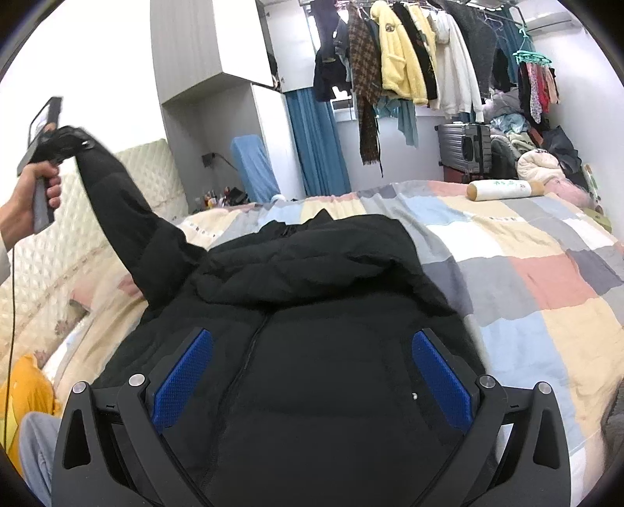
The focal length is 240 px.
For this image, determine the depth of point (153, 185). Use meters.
I'd say 0.961 meters.

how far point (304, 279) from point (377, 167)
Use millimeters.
Straight line: 2064 millimeters.

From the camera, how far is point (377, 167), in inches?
Around 82.4 inches.

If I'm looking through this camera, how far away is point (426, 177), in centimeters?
204.3 centimeters, roughly.

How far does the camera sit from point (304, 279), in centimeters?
Point (304, 279) sits about 35.6 centimeters away.

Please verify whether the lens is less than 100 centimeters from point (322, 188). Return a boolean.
False

